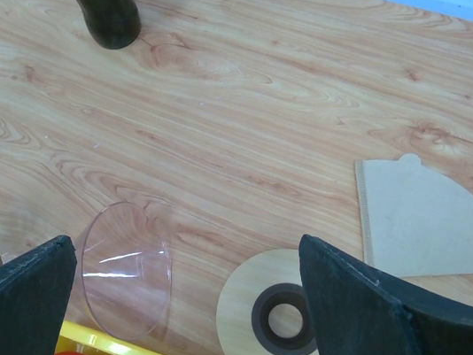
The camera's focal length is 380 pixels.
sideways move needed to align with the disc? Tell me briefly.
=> Best guess: 0.072 m right.
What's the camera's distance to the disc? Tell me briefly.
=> It's about 0.312 m away.
